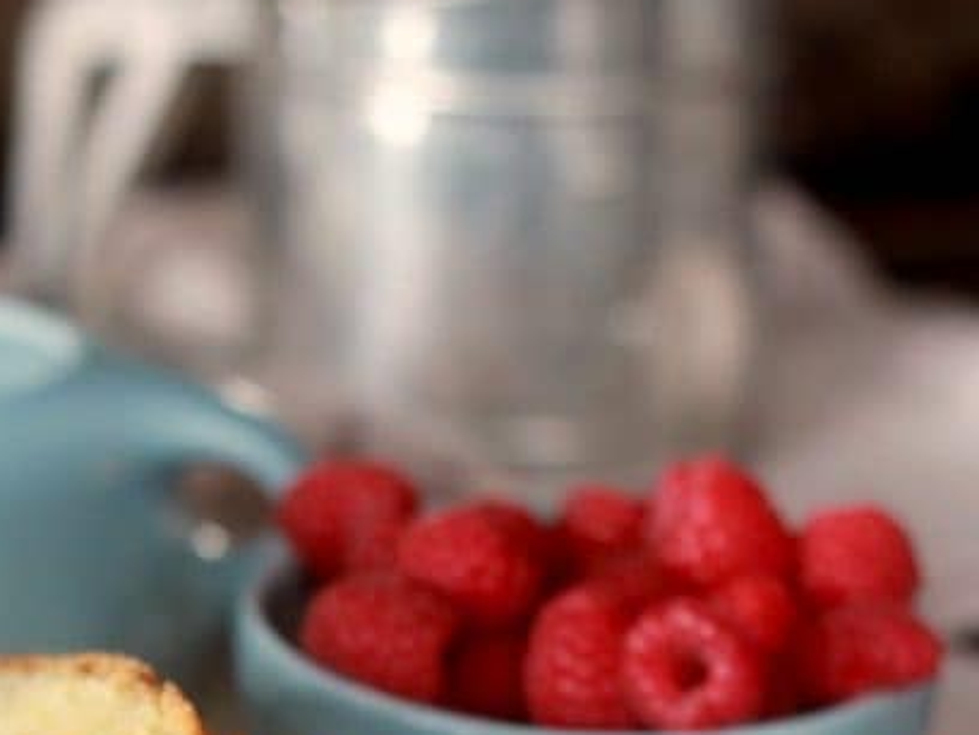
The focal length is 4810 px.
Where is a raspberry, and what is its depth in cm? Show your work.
Position in the image: (382, 632)
Edges: (308, 608), (445, 656)
Size in the image = √((445 − 308)² + (656 − 608)²) = 145 px
Actual size ≈ 2.4 cm
Distance from the camera = focal length × actual size / size in the image = 4810 × 2.4 / 145 = 79.6 cm
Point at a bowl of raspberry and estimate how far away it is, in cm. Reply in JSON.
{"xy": [605, 702], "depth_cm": 77.5}
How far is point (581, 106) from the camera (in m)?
1.03
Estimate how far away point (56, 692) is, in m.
0.75
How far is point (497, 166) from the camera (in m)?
1.03
